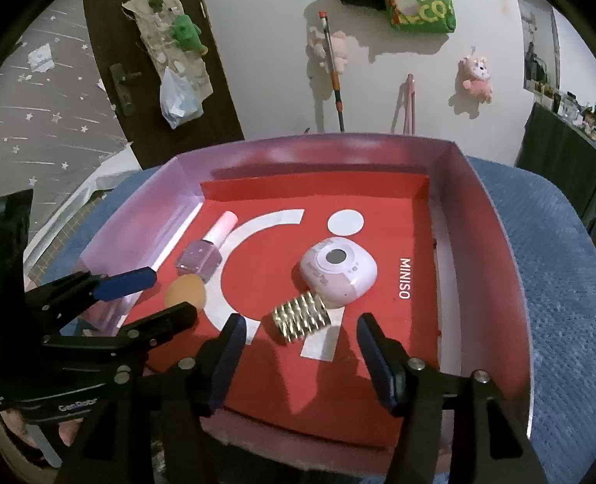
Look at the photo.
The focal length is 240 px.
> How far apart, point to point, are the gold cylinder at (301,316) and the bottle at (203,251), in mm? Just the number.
109
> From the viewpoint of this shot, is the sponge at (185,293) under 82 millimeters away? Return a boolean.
False
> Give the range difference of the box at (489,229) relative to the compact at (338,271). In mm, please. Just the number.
-44
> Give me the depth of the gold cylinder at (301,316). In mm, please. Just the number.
136
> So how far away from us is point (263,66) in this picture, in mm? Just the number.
1090
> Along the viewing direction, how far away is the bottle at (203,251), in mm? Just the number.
195
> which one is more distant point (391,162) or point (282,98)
point (282,98)
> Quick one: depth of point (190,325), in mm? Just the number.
137
